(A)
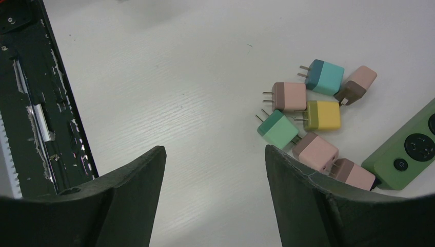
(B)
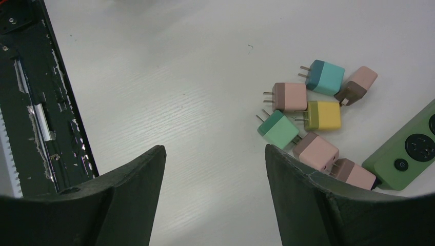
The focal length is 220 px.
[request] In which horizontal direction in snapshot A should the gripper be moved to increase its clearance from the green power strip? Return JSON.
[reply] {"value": "left"}
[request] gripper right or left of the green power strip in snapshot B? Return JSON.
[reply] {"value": "left"}
